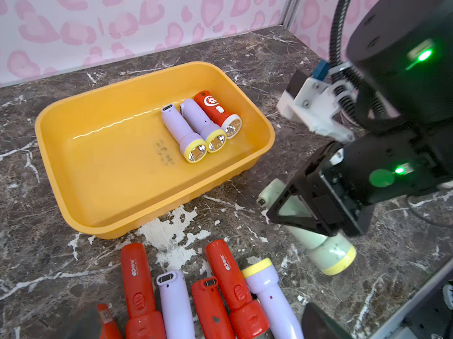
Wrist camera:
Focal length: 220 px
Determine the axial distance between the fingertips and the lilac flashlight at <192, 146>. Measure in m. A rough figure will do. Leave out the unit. 0.30
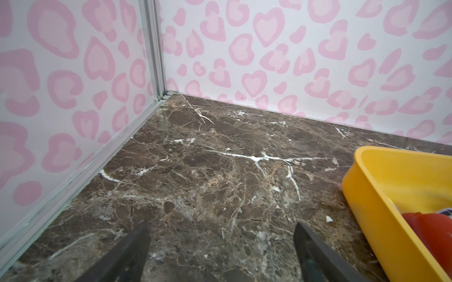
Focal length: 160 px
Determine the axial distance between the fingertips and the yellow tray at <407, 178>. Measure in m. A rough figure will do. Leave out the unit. 0.16
